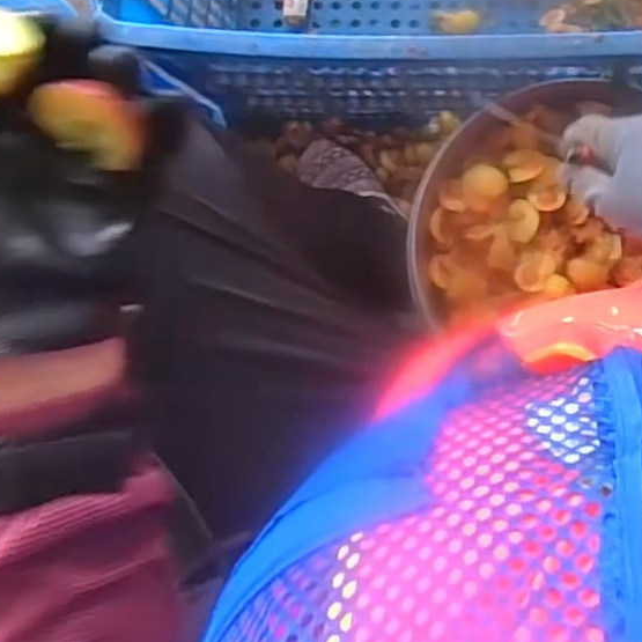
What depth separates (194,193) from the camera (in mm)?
431

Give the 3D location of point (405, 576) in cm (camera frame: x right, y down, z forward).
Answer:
(2.7, 7.0, 23.6)

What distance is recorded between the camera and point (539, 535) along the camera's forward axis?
0.743 ft

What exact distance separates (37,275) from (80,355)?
1.47 inches

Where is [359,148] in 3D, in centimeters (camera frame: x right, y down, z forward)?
(4.2, -18.5, 79.7)

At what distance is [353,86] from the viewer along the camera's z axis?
0.639m

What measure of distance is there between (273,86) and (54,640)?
0.452 meters

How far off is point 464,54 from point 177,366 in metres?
0.277

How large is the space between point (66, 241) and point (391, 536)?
0.552ft

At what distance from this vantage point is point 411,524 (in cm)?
25.0

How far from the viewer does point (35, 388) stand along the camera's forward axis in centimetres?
31.9

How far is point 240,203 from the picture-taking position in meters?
0.469

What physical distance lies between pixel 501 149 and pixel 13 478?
404mm

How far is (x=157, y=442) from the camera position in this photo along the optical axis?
43.5cm

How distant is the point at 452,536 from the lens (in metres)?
0.237

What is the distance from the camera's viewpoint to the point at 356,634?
0.232 m

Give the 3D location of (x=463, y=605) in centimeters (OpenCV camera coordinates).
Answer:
(4.0, 7.3, 21.9)
